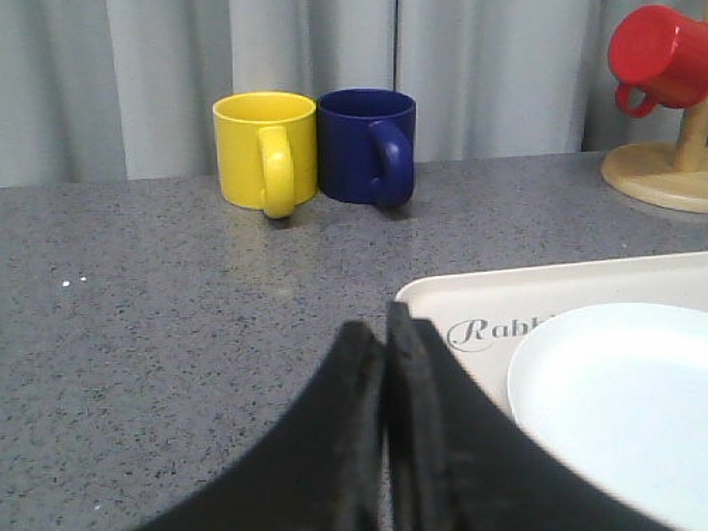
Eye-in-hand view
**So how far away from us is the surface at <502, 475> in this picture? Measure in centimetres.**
7.2 centimetres

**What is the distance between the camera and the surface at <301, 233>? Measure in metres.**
0.564 metres

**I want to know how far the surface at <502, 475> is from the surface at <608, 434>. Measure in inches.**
12.5 inches

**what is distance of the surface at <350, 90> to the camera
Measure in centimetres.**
63.8 centimetres

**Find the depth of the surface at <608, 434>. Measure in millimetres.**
362 millimetres

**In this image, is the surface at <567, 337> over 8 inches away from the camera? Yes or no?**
yes

